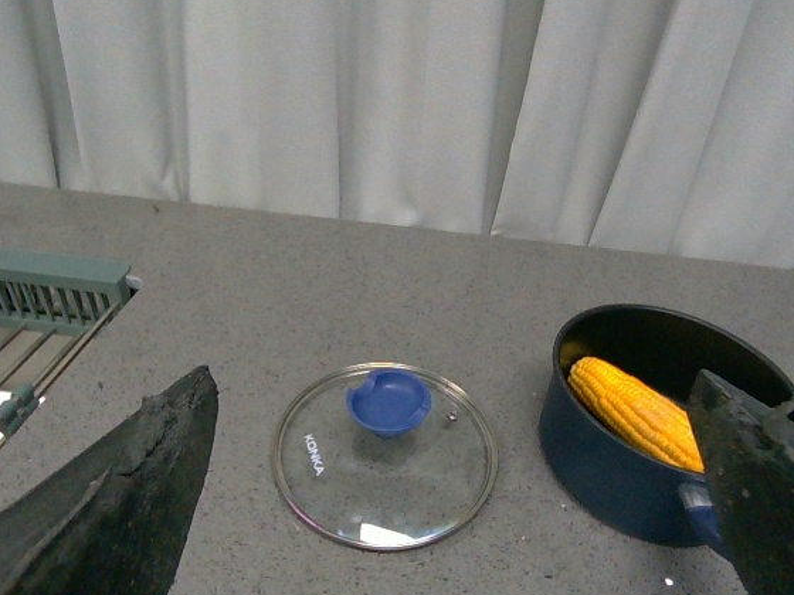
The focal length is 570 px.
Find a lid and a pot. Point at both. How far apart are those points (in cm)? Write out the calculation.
Lid: at (384, 454), depth: about 42.6 cm
Pot: at (623, 465), depth: about 35.1 cm
Offset in the image plane: about 15.1 cm
Depth offset = 42.6 - 35.1 = 7.5 cm
Total distance = sqrt(offset in the image plane^2 + depth offset^2) = sqrt(15.1^2 + 7.5^2) = 16.9 cm
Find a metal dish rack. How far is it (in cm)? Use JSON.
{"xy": [14, 332], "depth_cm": 61.9}
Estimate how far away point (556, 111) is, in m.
0.622
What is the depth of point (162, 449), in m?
0.078
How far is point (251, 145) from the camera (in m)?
0.697
